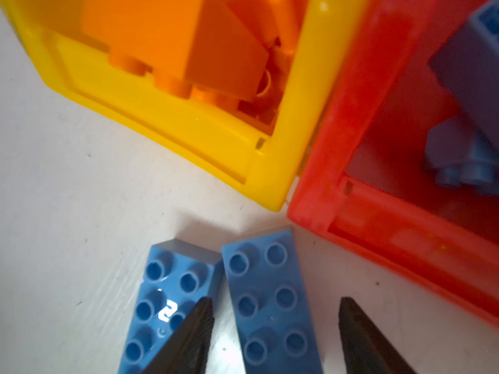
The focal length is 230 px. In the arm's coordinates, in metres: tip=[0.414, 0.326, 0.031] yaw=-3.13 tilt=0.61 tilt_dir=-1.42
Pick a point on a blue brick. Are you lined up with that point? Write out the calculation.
Blue brick: pixel (270, 312)
Spot straight below the gripper: (276, 310)
Gap right in the picture ≈ -0.003 m
Gap up in the picture ≈ 0.000 m
Picture right, in the arm's axes = (cos(yaw), sin(yaw)) = (cos(-3.13), sin(-3.13)) = (-1.000, -0.012)
Picture up, in the arm's axes = (-sin(yaw), cos(yaw)) = (0.012, -1.000)
Move = gap right × picture right + gap up × picture up = -0.003 × (-1.000, -0.012) + 0.000 × (0.012, -1.000) = (0.003, 0.000) m
New position = tip + move = (0.414, 0.326) + (0.003, 0.000) = (0.417, 0.326) m
Distance to move = √(0.003² + 0.000²) = 0.003 m
Lined up (within 0.02 m)? 0.003 < 0.02, so yes
